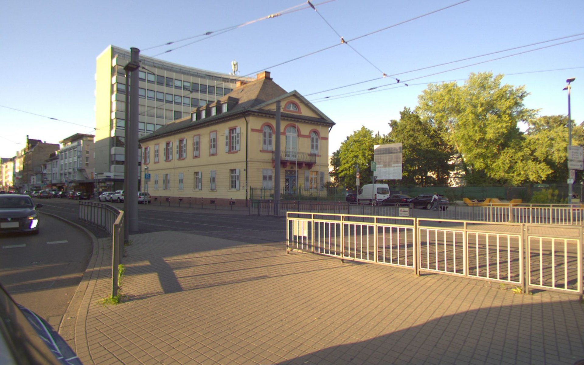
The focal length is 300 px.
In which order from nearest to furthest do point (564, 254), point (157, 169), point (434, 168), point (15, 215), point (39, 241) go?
point (564, 254), point (39, 241), point (15, 215), point (157, 169), point (434, 168)

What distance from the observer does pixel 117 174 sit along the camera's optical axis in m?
55.5

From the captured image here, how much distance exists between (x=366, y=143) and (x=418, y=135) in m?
18.0

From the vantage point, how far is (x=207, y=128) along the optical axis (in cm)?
3374

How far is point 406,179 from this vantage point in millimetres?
58059

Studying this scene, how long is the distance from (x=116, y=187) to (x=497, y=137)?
74828 millimetres

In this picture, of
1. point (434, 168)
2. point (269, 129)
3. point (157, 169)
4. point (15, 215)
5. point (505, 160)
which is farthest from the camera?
point (434, 168)

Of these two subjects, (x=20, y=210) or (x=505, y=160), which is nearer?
(x=20, y=210)

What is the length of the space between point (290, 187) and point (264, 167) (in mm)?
3625

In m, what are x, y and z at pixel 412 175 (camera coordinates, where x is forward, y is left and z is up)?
(55.62, -23.01, 1.04)

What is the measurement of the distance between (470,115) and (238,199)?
38985 millimetres

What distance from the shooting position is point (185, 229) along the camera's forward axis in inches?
484

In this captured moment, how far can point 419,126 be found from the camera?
5742 centimetres

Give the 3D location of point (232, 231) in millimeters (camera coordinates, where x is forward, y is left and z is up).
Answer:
(11124, 2011, -1793)

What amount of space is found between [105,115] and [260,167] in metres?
44.0

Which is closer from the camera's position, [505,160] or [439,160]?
[505,160]

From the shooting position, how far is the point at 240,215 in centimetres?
2054

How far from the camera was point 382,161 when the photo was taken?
5310 centimetres

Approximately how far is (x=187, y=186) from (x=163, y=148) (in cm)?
810

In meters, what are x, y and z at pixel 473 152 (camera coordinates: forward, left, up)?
(48.81, -29.91, 4.52)

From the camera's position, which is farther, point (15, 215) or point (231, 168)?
point (231, 168)

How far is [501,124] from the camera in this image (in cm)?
4571

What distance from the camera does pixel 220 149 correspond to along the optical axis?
32.0m
